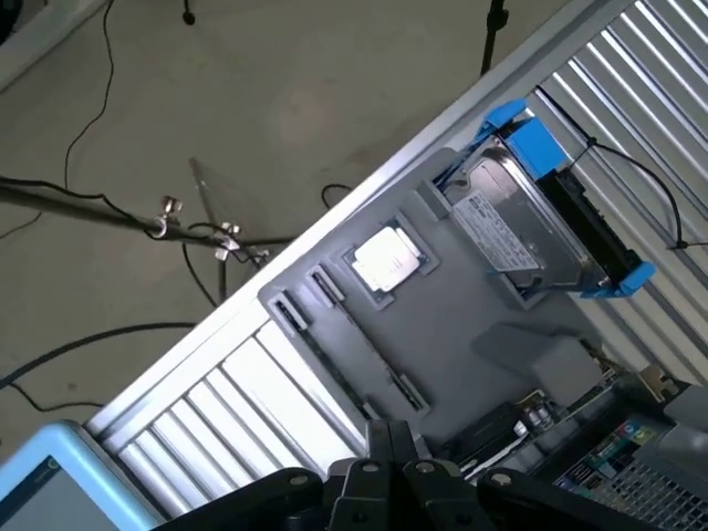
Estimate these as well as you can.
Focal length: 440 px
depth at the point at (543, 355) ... 22.8 centimetres
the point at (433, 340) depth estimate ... 36.1 centimetres
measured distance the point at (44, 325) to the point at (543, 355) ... 140.5 centimetres
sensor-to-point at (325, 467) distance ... 36.9 centimetres
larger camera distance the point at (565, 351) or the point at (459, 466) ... the point at (459, 466)
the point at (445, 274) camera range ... 36.2 centimetres
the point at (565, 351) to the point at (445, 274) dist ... 14.7 centimetres
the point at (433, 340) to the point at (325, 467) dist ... 14.2 centimetres
